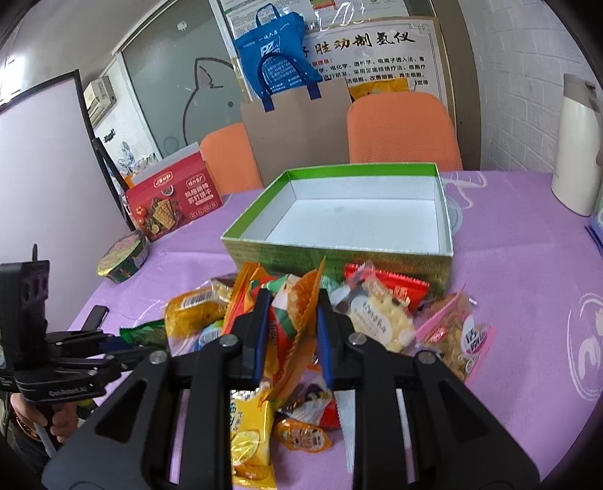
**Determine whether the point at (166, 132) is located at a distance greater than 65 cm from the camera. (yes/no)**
Yes.

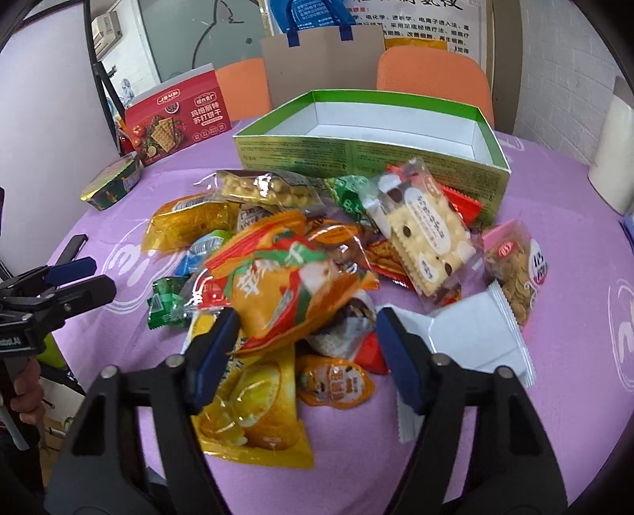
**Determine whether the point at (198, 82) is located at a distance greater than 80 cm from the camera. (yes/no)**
No.

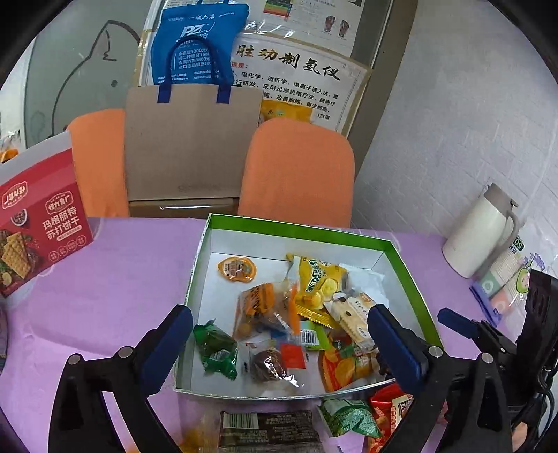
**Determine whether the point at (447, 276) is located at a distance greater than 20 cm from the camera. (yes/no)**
Yes.

